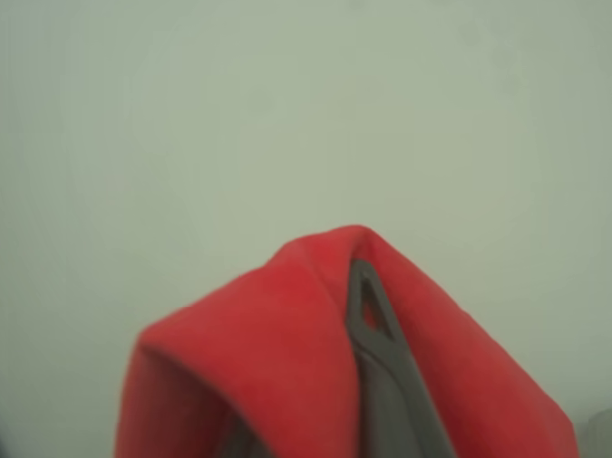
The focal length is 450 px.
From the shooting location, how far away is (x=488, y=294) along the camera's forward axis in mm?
487

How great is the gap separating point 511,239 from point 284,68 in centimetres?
31.1

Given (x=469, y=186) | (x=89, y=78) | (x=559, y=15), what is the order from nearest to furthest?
(x=559, y=15) → (x=469, y=186) → (x=89, y=78)

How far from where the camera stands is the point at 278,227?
0.563 meters

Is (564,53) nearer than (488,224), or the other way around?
(564,53)

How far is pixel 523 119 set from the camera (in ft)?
1.406

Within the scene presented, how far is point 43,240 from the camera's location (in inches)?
27.88

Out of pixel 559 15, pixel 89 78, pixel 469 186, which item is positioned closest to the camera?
pixel 559 15

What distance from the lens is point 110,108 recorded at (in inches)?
23.54

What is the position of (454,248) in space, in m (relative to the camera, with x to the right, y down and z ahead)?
(0.169, 0.021, 0.489)

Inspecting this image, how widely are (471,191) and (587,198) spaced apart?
4.60 inches

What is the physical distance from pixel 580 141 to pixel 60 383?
0.852 meters

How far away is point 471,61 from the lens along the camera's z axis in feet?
1.421

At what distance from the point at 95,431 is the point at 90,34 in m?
0.628

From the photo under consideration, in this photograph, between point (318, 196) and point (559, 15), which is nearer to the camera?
point (559, 15)

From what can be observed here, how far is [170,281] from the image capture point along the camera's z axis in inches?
25.47

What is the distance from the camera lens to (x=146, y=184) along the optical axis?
2.019 ft

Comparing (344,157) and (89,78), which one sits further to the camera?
(89,78)

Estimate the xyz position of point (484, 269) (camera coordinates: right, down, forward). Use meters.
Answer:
(0.202, 0.044, 0.482)

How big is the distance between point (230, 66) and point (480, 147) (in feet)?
0.952

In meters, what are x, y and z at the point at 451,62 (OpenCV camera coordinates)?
(0.145, -0.167, 0.440)

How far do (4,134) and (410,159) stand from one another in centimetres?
56.8

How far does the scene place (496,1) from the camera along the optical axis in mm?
411
